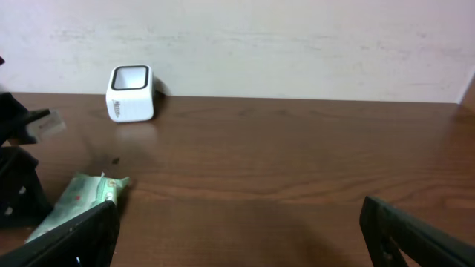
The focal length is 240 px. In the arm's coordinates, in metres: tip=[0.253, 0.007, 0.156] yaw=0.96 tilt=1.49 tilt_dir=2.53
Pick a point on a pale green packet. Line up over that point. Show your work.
Pale green packet: at (90, 190)
Where the gripper would land: below the image
Error right in the image ≈ -0.182 m
Error up in the image ≈ 0.156 m
Image right, in the arm's axes = (cos(yaw), sin(yaw)) = (cos(0.96), sin(0.96)) = (0.574, 0.819)
Image up, in the arm's axes = (-sin(yaw), cos(yaw)) = (-0.819, 0.574)
Move = error right * image right + error up * image up = -0.182 * (0.574, 0.819) + 0.156 * (-0.819, 0.574) = (-0.232, -0.060) m
New position = tip + move = (0.253, 0.007) + (-0.232, -0.060) = (0.021, -0.053) m
Distance to move = sqrt((-0.232)^2 + (-0.060)^2) = 0.240 m
Lined up before moving (within 0.02 m)? 0.240 >= 0.02, so no
